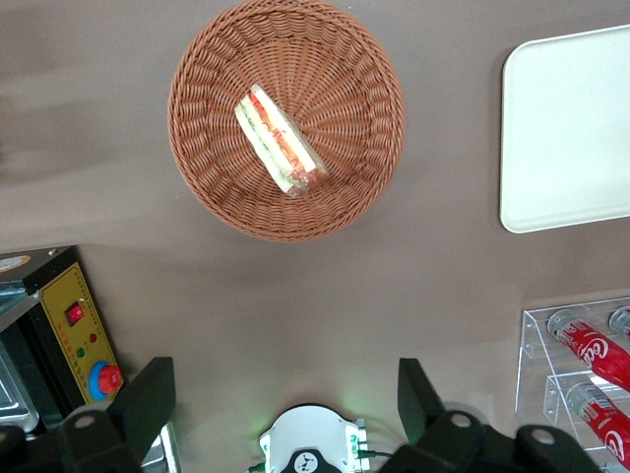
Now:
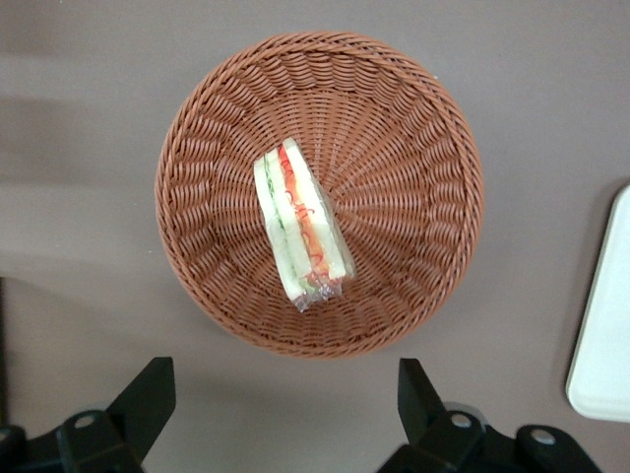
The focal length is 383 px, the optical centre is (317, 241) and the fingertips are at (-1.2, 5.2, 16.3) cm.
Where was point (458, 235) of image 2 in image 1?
[390, 124]
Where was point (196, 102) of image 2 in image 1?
[182, 75]
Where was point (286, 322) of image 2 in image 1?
[289, 219]
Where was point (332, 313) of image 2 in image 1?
[320, 205]
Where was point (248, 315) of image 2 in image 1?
[261, 221]
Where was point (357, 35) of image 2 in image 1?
out of view
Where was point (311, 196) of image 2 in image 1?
[280, 121]
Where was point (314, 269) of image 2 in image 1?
[294, 168]
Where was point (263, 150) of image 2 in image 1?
[238, 98]
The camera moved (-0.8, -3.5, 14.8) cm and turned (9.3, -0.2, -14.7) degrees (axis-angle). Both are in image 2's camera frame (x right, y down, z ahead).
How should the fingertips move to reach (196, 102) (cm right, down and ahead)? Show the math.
Match in image 1: (182, 75)
Lens distortion: small
Corrected for the turn = (182, 75) rotated by (-9.3, 0.2, 14.7) degrees = (228, 118)
Shift in x = 228 − 196 = 32 px
Pixels from centre = 228 − 317 = -89 px
Depth = (focal length × move right − pixels from centre × move ahead) ÷ shift = (383 × (-0.8) − (-89) × 14.8) ÷ 32 = (-306.4 − (-1317.2)) ÷ 32 = 1010.8 ÷ 32 = 31.6 cm
Right of the camera = (x − centre x) × depth ÷ focal length = (196 − 317) × 31.6 ÷ 383 = -10.0 cm
Down from the camera = (y − centre y) × depth ÷ focal length = (102 − 241) × 31.6 ÷ 383 = -11.5 cm
Offset = (right, down, depth) − fingertips = (-10.0, -11.5, 31.6) − (-1.2, 5.2, 16.3) = (-8.8, -16.7, 15.3) cm
Between the fingers? no
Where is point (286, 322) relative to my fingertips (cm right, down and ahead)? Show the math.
Match in image 1: (289, 219)
Lens distortion: small
Corrected for the turn = (289, 219) rotated by (-9.3, 0.2, 14.7) degrees = (289, 274)
Shift in y = 274 − 322 = -48 px
Pixels from centre = 274 − 241 = 33 px
Depth = (focal length × move down − pixels from centre × move ahead) ÷ shift = (383 × (-3.5) − 33 × 14.8) ÷ (-48) = (-1340.5 − 488.4) ÷ (-48) = -1828.9 ÷ (-48) = 38.1 cm
Right of the camera = (x − centre x) × depth ÷ focal length = (286 − 317) × 38.1 ÷ 383 = -3.1 cm
Down from the camera = (y − centre y) × depth ÷ focal length = (322 − 241) × 38.1 ÷ 383 = 8.1 cm
Offset = (right, down, depth) − fingertips = (-3.1, 8.1, 38.1) − (-1.2, 5.2, 16.3) = (-1.9, 2.9, 21.8) cm
Between the fingers? no
